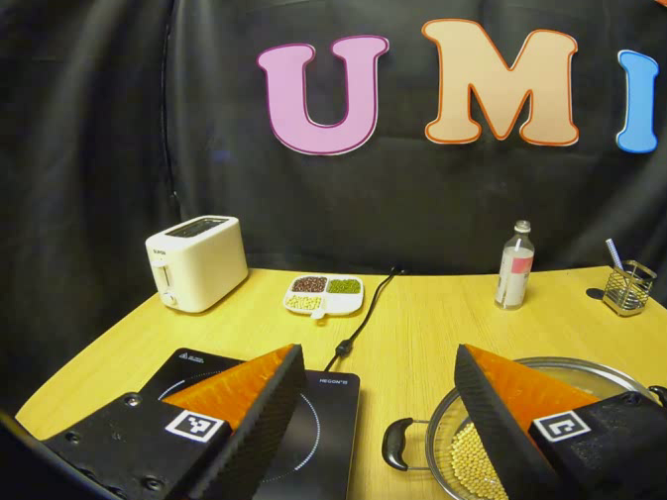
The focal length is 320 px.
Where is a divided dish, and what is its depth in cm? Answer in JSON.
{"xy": [324, 295], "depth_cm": 58.3}
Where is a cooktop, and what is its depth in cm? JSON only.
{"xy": [311, 444], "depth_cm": 22.5}
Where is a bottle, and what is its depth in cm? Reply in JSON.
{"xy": [515, 265], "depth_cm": 52.7}
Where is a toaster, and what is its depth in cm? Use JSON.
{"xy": [195, 262], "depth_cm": 51.0}
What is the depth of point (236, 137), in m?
0.70
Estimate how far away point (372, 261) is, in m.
0.74
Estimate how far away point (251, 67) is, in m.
0.65
